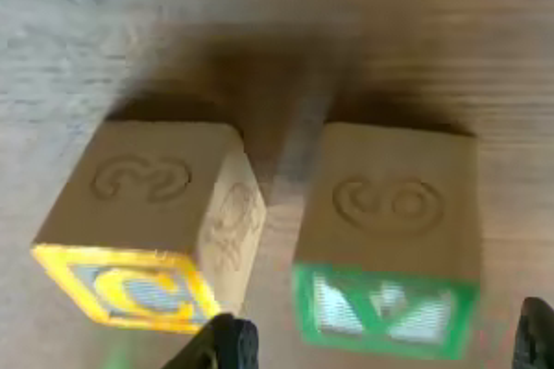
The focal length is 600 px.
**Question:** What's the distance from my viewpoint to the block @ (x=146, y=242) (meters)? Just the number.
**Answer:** 0.096

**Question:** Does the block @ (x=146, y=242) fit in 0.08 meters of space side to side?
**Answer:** Yep.

